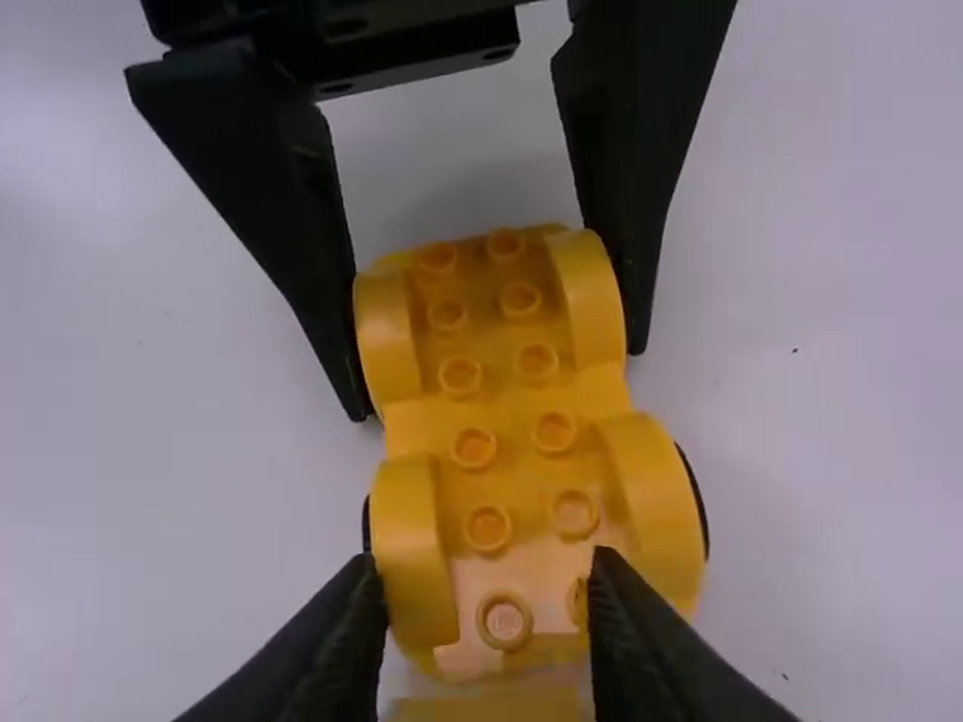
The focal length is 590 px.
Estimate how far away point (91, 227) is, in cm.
18.8
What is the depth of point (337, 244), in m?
0.128
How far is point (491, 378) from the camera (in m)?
0.126
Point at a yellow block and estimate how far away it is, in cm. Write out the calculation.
Position in the image: (522, 462)
Endpoints: (474, 238), (563, 664)
Size in pixels = √((563 − 474)² + (664 − 238)²) = 435 px
Actual size ≈ 9.1 cm
Depth = focal length × actual size / size in pixels = 590 × 9.1 / 435 = 12.3 cm
